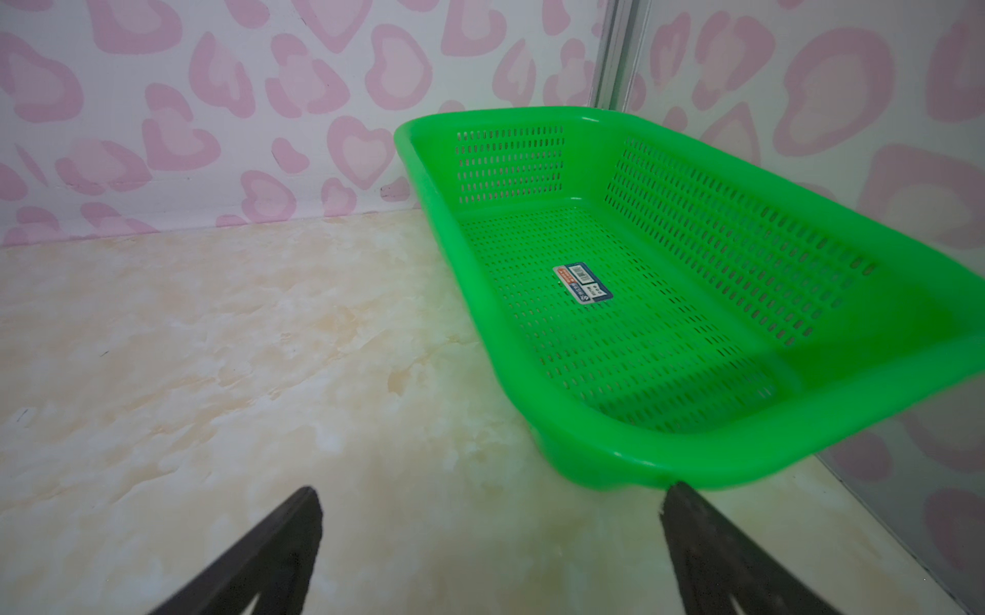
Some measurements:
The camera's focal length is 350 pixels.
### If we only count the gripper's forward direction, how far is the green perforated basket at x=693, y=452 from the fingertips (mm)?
Roughly 14 millimeters ahead of the tips.

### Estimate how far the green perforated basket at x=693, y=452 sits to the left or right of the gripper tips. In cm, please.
Estimate: 6.4 centimeters right.

